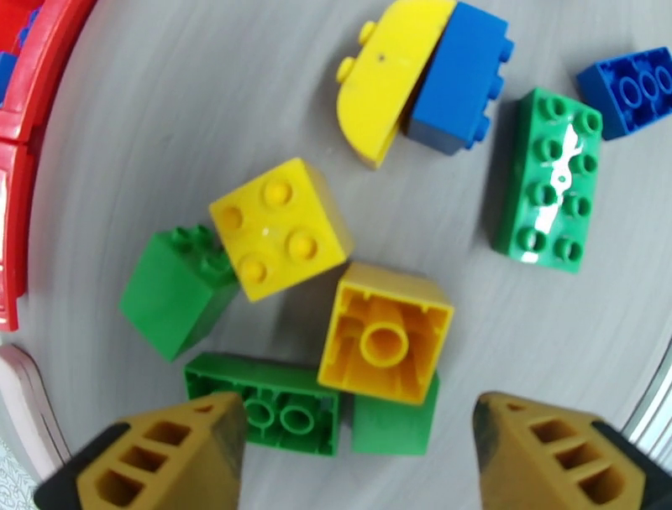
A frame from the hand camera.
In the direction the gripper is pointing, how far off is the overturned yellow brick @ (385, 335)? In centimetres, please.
approx. 2.1 centimetres

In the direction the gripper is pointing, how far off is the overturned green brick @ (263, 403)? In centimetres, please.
approx. 2.2 centimetres

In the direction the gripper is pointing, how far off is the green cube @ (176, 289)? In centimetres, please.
approx. 3.3 centimetres

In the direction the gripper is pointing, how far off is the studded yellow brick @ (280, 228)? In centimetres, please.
approx. 3.0 centimetres

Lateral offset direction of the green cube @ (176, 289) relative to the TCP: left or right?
left

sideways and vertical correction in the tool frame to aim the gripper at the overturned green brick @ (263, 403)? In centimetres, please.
left: 3.6 centimetres, then down: 2.6 centimetres

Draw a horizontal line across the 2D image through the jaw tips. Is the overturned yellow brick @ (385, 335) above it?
yes

